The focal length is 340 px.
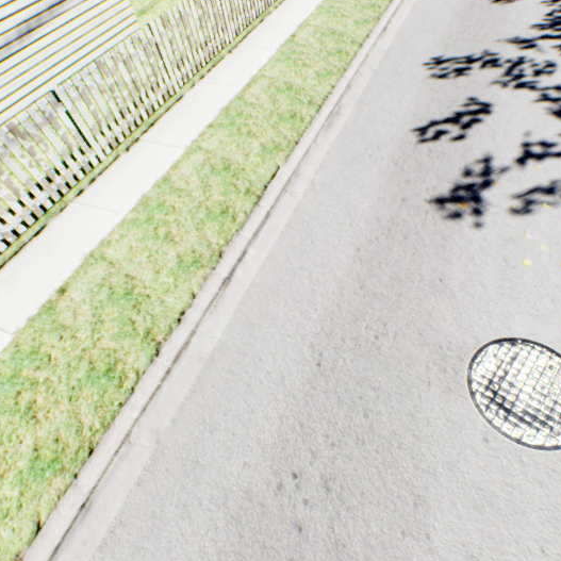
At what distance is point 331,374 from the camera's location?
3653 mm

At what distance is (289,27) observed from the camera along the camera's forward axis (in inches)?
361

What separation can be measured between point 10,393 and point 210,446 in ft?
8.07

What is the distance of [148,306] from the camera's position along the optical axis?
446 cm

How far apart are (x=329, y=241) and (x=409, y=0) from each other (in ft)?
29.2

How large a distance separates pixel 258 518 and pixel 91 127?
6.64m

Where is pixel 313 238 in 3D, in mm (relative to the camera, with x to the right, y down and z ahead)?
(487, -579, 4875)

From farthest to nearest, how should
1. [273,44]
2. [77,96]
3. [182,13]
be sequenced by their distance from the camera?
[273,44], [182,13], [77,96]

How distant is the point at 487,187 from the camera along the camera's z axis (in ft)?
16.2

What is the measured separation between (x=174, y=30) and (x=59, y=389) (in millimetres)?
7271

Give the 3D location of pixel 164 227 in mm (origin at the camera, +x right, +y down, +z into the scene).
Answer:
(-1721, -783, 5302)

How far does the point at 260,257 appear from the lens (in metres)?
4.83

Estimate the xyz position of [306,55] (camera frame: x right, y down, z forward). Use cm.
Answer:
(62, -510, 805)

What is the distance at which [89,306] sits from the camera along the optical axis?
4.61m

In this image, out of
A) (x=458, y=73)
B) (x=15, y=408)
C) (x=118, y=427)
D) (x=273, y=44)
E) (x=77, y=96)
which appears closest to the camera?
(x=118, y=427)

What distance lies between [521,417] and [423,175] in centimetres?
372

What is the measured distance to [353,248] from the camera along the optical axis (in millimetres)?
4653

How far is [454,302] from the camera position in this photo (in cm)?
392

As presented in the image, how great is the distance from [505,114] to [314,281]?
481 centimetres

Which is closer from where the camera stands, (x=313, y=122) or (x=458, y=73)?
(x=313, y=122)

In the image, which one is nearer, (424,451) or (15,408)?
(424,451)

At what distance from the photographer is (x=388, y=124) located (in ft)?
20.5

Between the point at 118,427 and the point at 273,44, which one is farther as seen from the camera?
the point at 273,44
